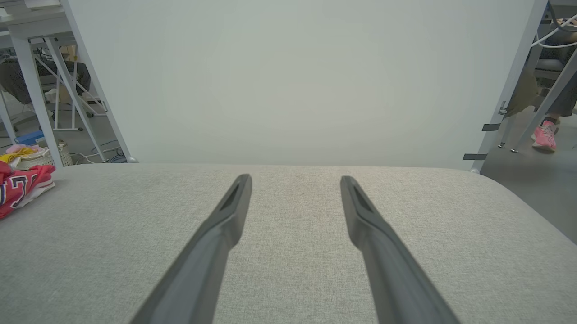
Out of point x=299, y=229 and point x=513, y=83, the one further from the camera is point x=513, y=83.
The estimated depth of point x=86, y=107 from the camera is 230.5 cm.
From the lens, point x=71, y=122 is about 211.1 cm away.
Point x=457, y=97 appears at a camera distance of 56.9 cm.
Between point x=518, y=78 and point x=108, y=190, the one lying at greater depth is point x=518, y=78.
